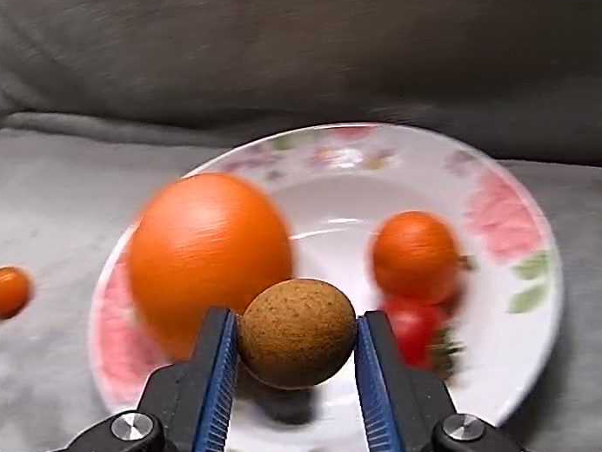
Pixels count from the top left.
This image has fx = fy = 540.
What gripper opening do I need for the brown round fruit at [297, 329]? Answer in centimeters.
2.6 centimeters.
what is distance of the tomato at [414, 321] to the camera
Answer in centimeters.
16.7 centimeters.
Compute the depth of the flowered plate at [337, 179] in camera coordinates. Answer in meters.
0.252 meters.
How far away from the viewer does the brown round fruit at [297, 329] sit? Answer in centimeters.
11.1 centimeters.
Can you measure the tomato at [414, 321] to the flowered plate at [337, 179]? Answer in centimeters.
9.9 centimeters.
